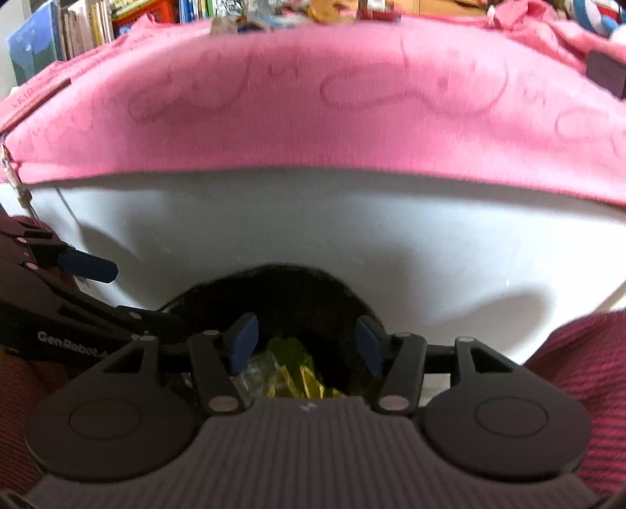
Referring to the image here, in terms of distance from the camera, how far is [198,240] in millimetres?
336

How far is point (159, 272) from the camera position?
413mm

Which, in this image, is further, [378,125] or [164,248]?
[164,248]

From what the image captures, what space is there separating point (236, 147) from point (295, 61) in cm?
6.7

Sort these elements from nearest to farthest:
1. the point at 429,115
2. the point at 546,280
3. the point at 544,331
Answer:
1. the point at 429,115
2. the point at 546,280
3. the point at 544,331

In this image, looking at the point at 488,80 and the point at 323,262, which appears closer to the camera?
the point at 488,80

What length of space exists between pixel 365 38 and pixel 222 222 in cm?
23.1

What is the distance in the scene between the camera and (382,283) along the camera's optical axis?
32.3 cm

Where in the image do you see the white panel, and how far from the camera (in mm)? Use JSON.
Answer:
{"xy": [313, 226], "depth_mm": 282}

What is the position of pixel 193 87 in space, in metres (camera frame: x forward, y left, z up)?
(0.147, 0.071, 0.098)

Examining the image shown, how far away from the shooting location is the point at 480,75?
110mm

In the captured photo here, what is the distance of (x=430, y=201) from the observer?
0.232 meters

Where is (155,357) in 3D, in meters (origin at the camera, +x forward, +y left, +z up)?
(0.073, 0.045, -0.031)

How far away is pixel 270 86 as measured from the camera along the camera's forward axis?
14.1 cm

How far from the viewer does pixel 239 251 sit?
0.332 meters

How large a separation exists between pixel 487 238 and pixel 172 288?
45.0 cm

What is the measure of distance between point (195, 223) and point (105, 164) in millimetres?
130

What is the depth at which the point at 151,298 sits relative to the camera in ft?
1.637

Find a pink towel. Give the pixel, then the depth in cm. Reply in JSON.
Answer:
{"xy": [313, 116], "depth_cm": 14.9}

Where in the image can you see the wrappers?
[289,369]
